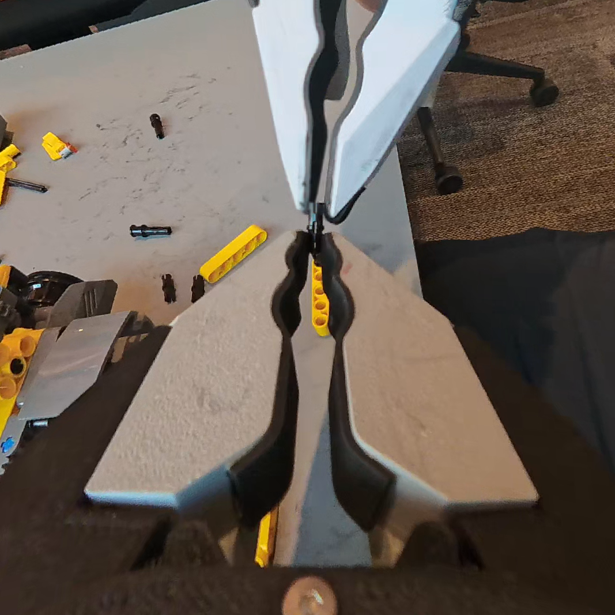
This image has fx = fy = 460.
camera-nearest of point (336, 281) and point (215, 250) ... point (336, 281)
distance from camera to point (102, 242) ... 0.280 metres
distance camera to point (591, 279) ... 0.286 metres
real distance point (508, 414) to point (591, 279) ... 0.256 metres
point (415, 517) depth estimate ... 0.067 metres
